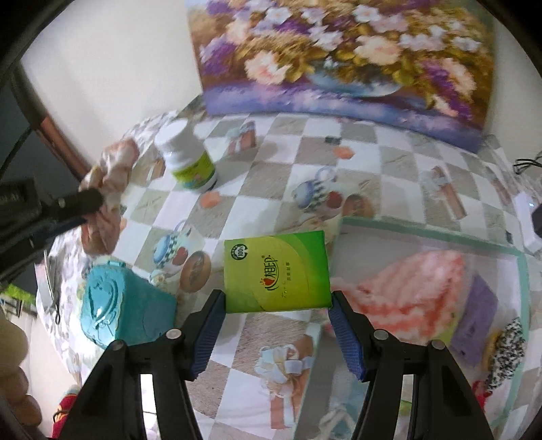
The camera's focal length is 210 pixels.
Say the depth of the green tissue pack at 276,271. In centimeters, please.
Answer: 12 cm.
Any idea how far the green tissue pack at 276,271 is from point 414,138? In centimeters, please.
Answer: 36 cm.
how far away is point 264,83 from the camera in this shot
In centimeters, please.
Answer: 32 cm.
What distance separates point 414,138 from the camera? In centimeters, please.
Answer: 28 cm.
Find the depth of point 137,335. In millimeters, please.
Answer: 139 mm.
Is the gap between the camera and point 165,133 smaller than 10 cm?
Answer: Nope.
